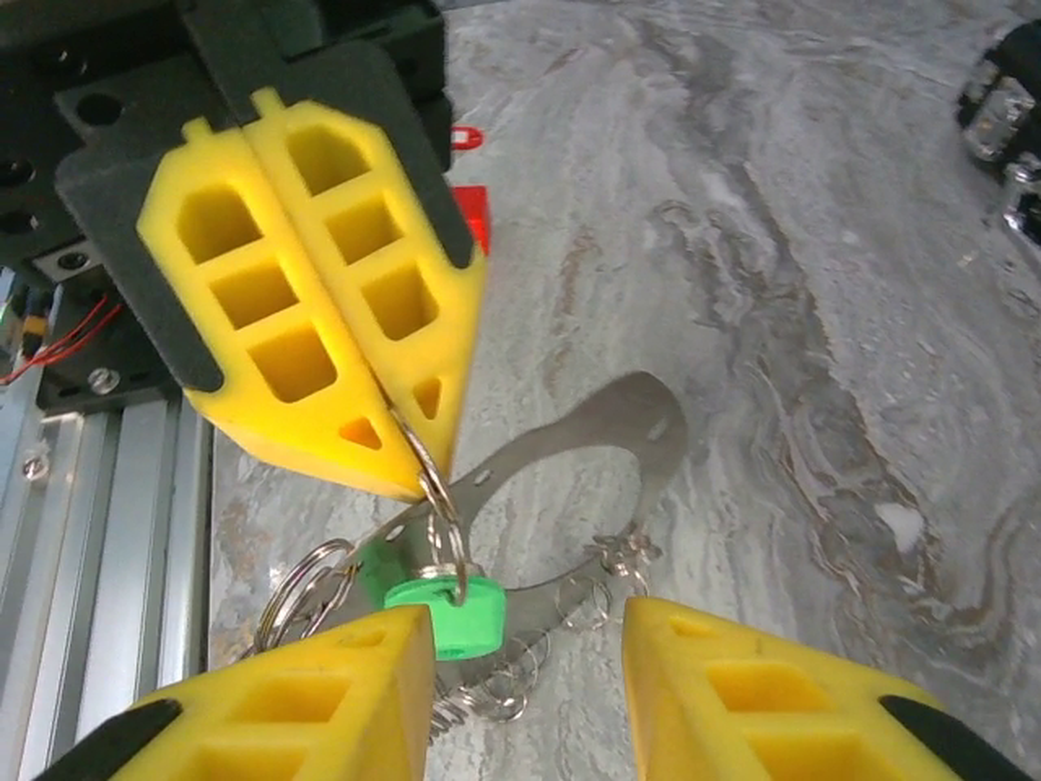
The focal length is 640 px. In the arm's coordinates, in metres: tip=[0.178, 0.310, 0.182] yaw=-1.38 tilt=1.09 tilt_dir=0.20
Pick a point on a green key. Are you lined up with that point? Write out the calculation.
Green key: at (448, 615)
Going straight down, the gripper lands at: (541, 771)
Error right in the image: about -0.014 m
Error up in the image: about 0.008 m
Image right, in the arm's axes = (cos(yaw), sin(yaw)) = (cos(-1.38), sin(-1.38)) = (0.190, -0.982)
Image up, in the arm's axes = (-sin(yaw), cos(yaw)) = (0.982, 0.190)
Move = error right * image right + error up * image up = -0.014 * (0.190, -0.982) + 0.008 * (0.982, 0.190) = (0.005, 0.015) m
Target = tip + move = (0.178, 0.310) + (0.005, 0.015) = (0.183, 0.325) m
Length of the move = sqrt(0.005^2 + 0.015^2) = 0.016 m
Lined up (within 0.02 m)? 0.016 < 0.02, so yes
